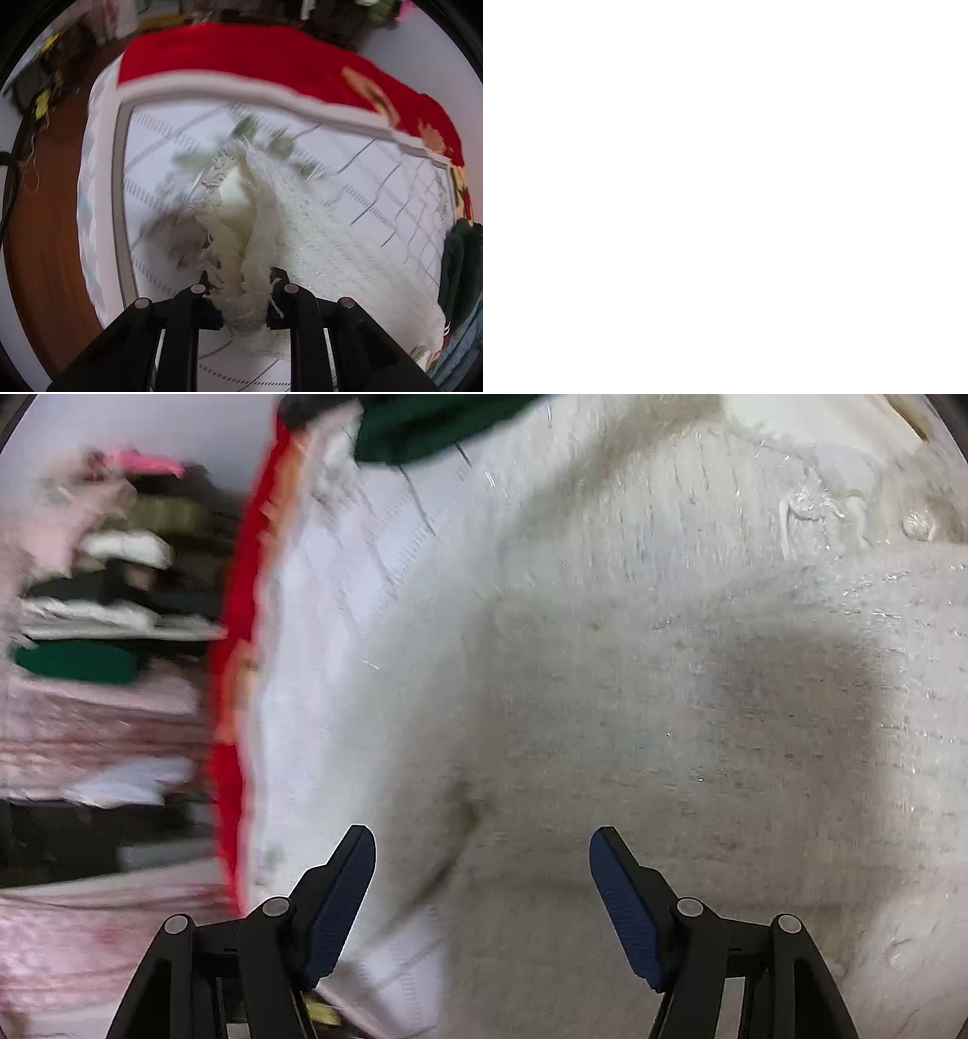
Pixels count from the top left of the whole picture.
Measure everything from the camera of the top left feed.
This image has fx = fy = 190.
The depth of the quilted bed cover at 377,180 is 151 mm.
The camera is separated from the fluffy cream knit sweater at 289,235 by 116 mm.
The vector from the quilted bed cover at 377,180 to the fluffy cream knit sweater at 289,235 has a length of 120 mm.
